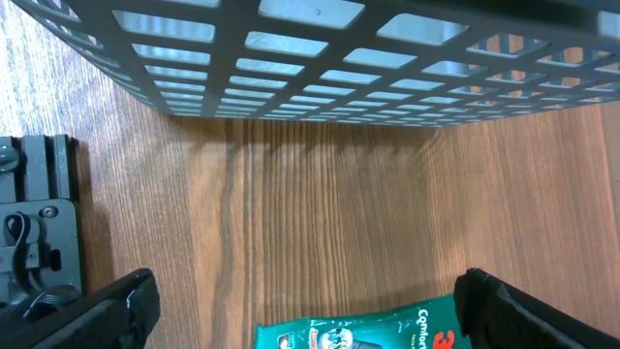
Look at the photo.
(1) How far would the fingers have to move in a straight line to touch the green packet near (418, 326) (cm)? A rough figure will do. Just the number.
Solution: 31
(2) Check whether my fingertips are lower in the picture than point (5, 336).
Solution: no
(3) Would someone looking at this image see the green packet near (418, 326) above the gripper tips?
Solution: no
